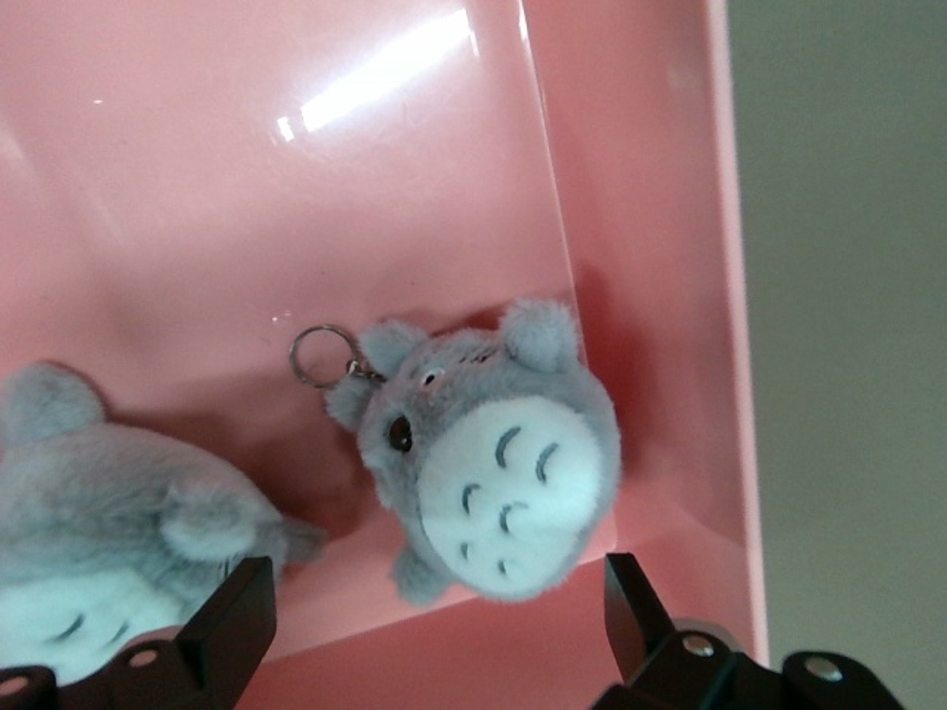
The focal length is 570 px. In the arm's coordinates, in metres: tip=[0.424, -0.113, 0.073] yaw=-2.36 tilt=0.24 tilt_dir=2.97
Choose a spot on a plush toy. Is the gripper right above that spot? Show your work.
Plush toy: at (489, 429)
Spot straight below the gripper: (435, 537)
Offset right in the image ≈ 0.017 m
Offset up in the image ≈ 0.035 m
Image right, in the arm's axes = (cos(yaw), sin(yaw)) = (cos(-2.36), sin(-2.36)) = (-0.710, -0.704)
Image up, in the arm's axes = (-sin(yaw), cos(yaw)) = (0.704, -0.710)
Move = offset right × image right + offset up × image up = 0.017 × (-0.710, -0.704) + 0.035 × (0.704, -0.710) = (0.013, -0.037) m
New position = tip + move = (0.424, -0.113) + (0.013, -0.037) = (0.437, -0.150) m
Length of the move = √(0.013² + (-0.037)²) = 0.039 m
Lined up (within 0.02 m)? 0.039 ≥ 0.02, so no
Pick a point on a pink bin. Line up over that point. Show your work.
Pink bin: at (231, 176)
Spot straight below the gripper: (435, 537)
Offset right in the image ≈ -0.061 m
Offset up in the image ≈ 0.107 m
Image right, in the arm's axes = (cos(yaw), sin(yaw)) = (cos(-2.36), sin(-2.36)) = (-0.710, -0.704)
Image up, in the arm's axes = (-sin(yaw), cos(yaw)) = (0.704, -0.710)
Move = offset right × image right + offset up × image up = -0.061 × (-0.710, -0.704) + 0.107 × (0.704, -0.710) = (0.119, -0.033) m
New position = tip + move = (0.424, -0.113) + (0.119, -0.033) = (0.543, -0.146) m
Length of the move = √(0.119² + (-0.033)²) = 0.123 m
Already lined up (within 0.02 m)? 0.123 ≥ 0.02, so no
